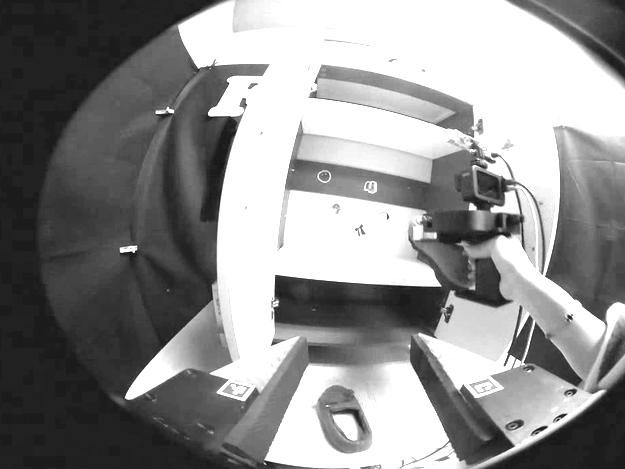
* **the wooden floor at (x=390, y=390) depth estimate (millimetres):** 386
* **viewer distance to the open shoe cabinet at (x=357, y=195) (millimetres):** 710
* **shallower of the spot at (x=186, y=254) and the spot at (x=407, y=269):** spot at (x=407, y=269)
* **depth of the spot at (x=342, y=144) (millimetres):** 679
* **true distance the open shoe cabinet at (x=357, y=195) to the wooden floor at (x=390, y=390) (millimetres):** 690
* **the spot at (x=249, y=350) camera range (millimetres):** 272
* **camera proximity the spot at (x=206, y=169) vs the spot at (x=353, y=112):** spot at (x=353, y=112)
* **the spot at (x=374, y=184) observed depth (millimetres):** 701
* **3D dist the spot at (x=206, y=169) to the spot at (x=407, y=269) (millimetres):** 923
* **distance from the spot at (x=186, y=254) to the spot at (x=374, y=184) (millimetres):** 899
